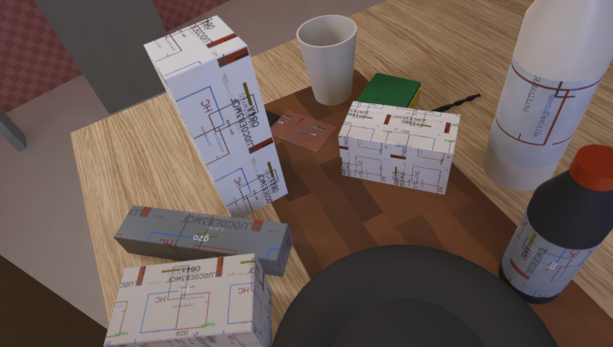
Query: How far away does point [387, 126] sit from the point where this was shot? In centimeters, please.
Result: Estimated at 44.4 cm.
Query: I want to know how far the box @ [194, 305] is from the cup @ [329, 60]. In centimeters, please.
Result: Best guess: 34.3 cm.
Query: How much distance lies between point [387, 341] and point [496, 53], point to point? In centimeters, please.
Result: I'd say 47.9 cm.
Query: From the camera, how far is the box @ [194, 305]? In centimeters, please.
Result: 32.8 cm, roughly.
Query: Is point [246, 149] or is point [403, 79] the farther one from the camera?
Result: Point [403, 79], by depth.
